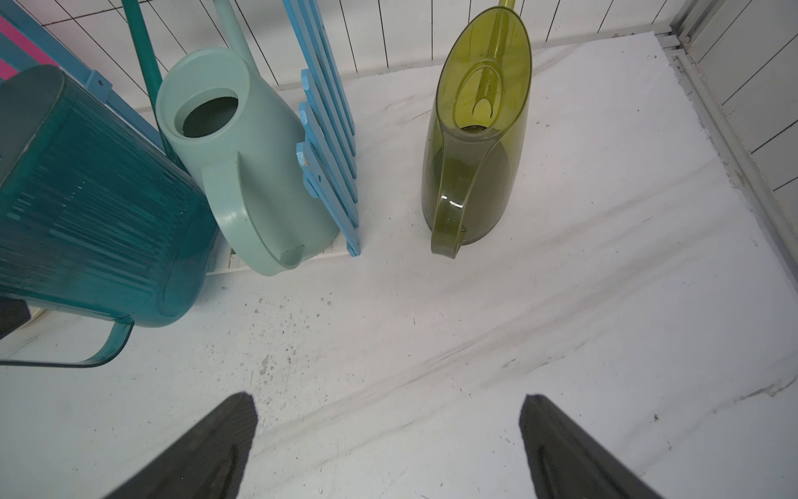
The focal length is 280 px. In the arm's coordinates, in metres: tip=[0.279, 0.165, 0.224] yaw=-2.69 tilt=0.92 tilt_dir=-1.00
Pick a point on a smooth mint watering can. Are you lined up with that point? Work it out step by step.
Smooth mint watering can: at (234, 130)
Spot straight below the gripper: (424, 399)
Gap right in the picture ≈ -0.124 m
Gap up in the picture ≈ 0.168 m
Picture right, in the arm's axes = (cos(yaw), sin(yaw)) = (cos(-2.69), sin(-2.69)) = (-0.900, -0.436)
Picture up, in the arm's axes = (-sin(yaw), cos(yaw)) = (0.436, -0.900)
Move = gap right × picture right + gap up × picture up = -0.124 × (-0.900, -0.436) + 0.168 × (0.436, -0.900) = (0.185, -0.097) m
Target = tip + move = (0.279, 0.165) + (0.185, -0.097) = (0.464, 0.068) m
Length of the move = √(0.185² + (-0.097)²) = 0.209 m
Lined up (within 0.02 m)? 0.209 ≥ 0.02, so no
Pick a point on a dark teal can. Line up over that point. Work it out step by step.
Dark teal can: at (109, 229)
Spot straight below the gripper: (424, 399)
Gap right in the picture ≈ -0.247 m
Gap up in the picture ≈ 0.116 m
Picture right, in the arm's axes = (cos(yaw), sin(yaw)) = (cos(-2.69), sin(-2.69)) = (-0.900, -0.436)
Picture up, in the arm's axes = (-sin(yaw), cos(yaw)) = (0.436, -0.900)
Move = gap right × picture right + gap up × picture up = -0.247 × (-0.900, -0.436) + 0.116 × (0.436, -0.900) = (0.273, 0.003) m
Target = tip + move = (0.279, 0.165) + (0.273, 0.003) = (0.552, 0.168) m
Length of the move = √(0.273² + 0.003²) = 0.273 m
Already lined up (within 0.02 m)? 0.273 ≥ 0.02, so no
